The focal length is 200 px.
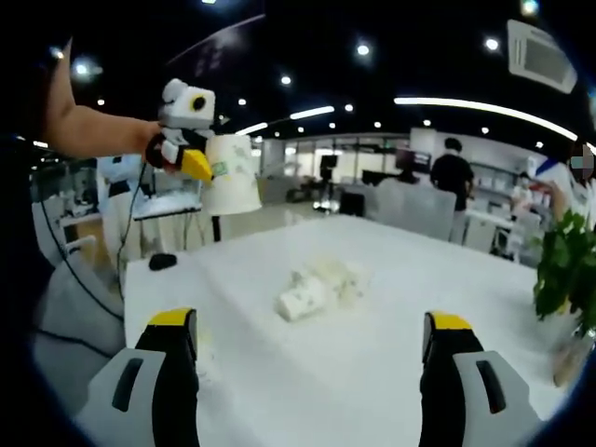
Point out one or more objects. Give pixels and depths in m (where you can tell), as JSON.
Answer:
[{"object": "potted green plant", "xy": [568, 270]}, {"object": "white table", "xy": [400, 372], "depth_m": 0.216}]

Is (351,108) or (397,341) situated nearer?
(397,341)

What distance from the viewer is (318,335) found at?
310mm

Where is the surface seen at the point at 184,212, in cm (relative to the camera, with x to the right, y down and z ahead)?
(-41.2, -4.7, 57.3)

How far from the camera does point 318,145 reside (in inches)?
226.05

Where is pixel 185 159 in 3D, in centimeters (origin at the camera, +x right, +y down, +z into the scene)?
(-13.1, -7.2, 17.5)

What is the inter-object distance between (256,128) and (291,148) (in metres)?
1.277

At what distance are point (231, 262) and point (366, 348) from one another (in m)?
0.444

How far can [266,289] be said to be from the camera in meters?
0.441

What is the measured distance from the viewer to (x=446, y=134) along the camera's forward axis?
11.778 feet

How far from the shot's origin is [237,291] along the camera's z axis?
421 mm

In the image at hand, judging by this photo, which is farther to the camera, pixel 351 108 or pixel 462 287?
pixel 351 108

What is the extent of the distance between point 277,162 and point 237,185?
5974mm

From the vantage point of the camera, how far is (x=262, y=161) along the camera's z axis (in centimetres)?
576.6

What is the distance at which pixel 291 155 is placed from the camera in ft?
19.131

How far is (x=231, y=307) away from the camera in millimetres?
362

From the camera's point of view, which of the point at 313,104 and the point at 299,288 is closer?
the point at 299,288

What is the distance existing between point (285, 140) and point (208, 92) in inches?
253.06
